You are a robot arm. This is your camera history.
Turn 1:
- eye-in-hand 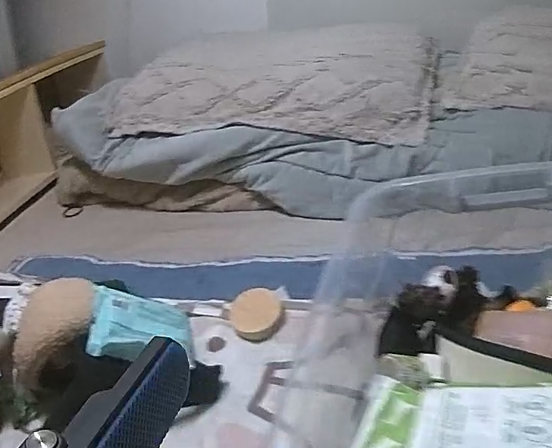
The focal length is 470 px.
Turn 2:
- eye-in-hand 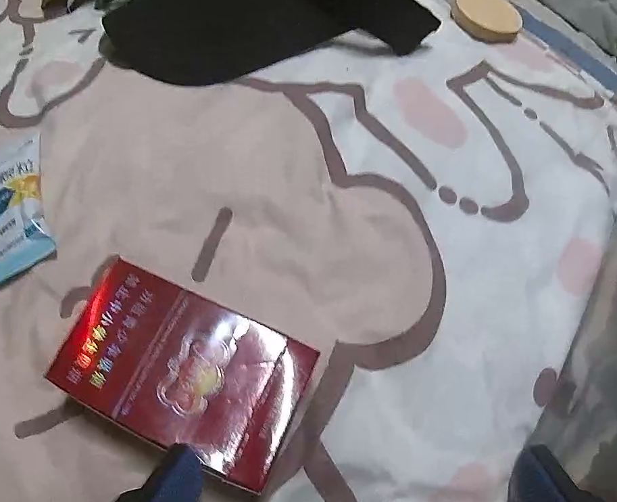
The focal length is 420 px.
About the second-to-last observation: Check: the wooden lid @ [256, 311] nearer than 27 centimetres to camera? Nope.
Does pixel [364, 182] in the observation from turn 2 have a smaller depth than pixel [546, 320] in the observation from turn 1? Yep.
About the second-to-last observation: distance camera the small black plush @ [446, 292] 36.9 centimetres.
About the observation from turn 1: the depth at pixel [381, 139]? 76.8 centimetres.
